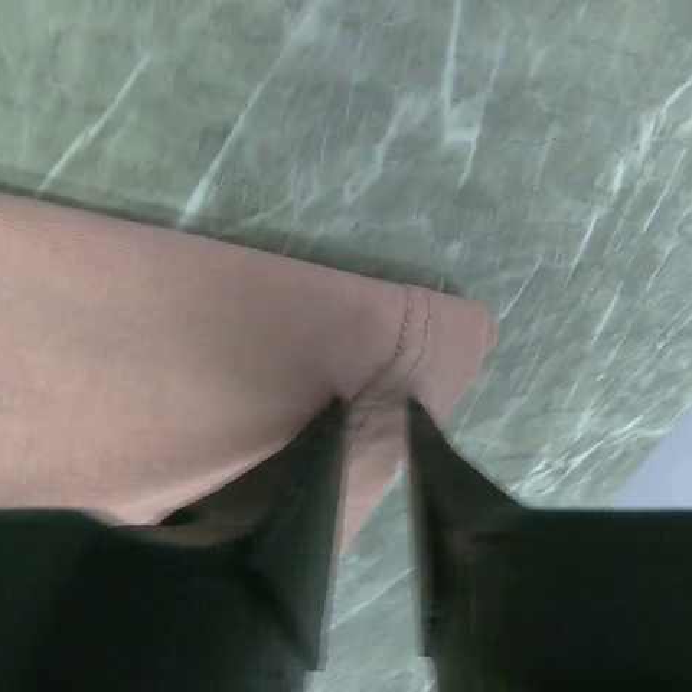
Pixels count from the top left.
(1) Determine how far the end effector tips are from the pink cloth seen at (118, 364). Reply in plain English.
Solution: Measured from the fingertips, the pink cloth is 6.3 centimetres away.
